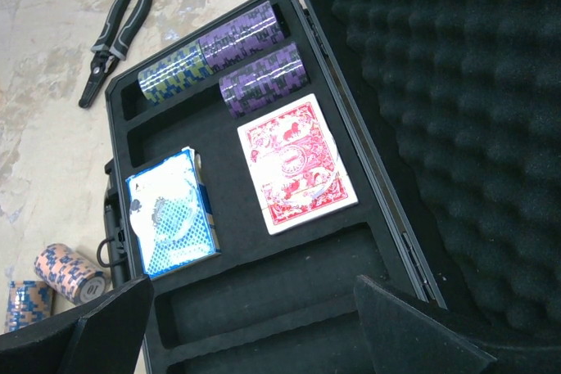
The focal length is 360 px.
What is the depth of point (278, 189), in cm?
25.4
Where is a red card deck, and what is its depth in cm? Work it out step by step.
Pixel: (301, 181)
Edges: (252, 179), (335, 147)
Size in the image = √((335 - 252)² + (179 - 147)²) = 89 px
Real size ≈ 6.4 cm
Distance = focal length × real size / size in the image = 360 × 6.4 / 89 = 25.9 cm
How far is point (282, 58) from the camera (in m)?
0.270
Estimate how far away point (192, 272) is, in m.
0.271
